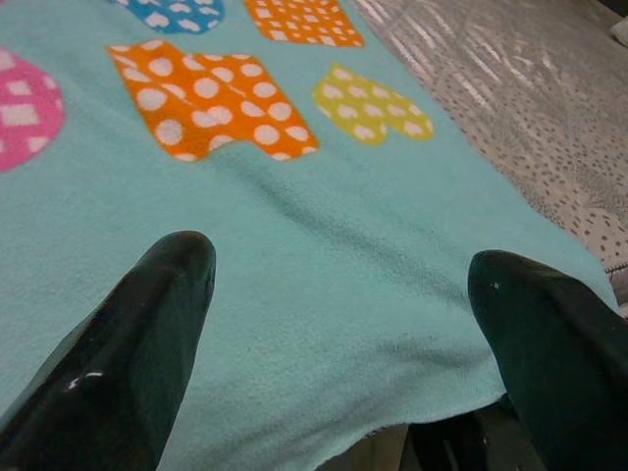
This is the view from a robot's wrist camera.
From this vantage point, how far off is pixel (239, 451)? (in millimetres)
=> 183 mm.
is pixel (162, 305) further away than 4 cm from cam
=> Yep.
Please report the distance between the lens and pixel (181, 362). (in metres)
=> 0.080 m.
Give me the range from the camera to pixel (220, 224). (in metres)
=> 0.238 m.
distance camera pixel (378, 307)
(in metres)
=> 0.239 m.
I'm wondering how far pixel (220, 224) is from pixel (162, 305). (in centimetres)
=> 17.3 cm.
